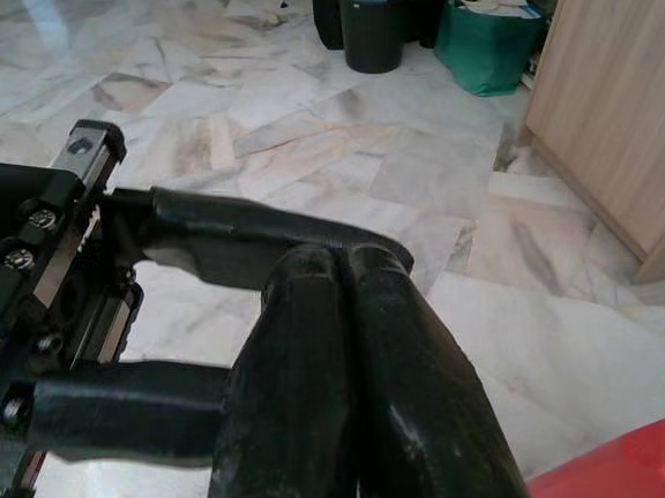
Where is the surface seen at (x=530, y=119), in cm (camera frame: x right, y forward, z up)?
(57.4, 135.4, 37.7)

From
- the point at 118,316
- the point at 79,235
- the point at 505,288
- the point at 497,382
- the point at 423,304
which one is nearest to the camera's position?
the point at 423,304

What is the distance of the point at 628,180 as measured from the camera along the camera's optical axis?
105.8cm

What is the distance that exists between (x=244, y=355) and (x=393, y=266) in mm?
31

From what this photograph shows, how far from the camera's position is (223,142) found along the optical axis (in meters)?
1.547

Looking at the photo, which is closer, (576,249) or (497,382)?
(497,382)

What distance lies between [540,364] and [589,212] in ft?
1.652

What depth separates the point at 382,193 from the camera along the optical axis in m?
1.338

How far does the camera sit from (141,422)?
9.5cm

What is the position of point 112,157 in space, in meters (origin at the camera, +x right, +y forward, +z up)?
(-0.065, 0.136, 0.027)

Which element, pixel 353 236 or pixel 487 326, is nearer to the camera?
pixel 353 236

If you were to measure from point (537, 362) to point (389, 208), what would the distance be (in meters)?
0.542

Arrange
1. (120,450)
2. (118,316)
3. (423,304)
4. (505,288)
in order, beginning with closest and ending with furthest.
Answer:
(423,304) → (120,450) → (118,316) → (505,288)

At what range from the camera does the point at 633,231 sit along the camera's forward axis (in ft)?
3.530

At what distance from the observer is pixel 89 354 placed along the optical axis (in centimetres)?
12.3

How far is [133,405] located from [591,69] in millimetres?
1266

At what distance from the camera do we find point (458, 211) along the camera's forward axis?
4.180 feet

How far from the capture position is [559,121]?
4.054ft

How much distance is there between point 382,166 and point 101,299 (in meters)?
1.328

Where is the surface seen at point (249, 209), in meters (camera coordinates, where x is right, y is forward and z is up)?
(-0.024, 0.132, 0.011)

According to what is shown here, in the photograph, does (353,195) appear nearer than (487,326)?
No

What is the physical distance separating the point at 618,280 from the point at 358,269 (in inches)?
48.28

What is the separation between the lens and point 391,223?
1257mm
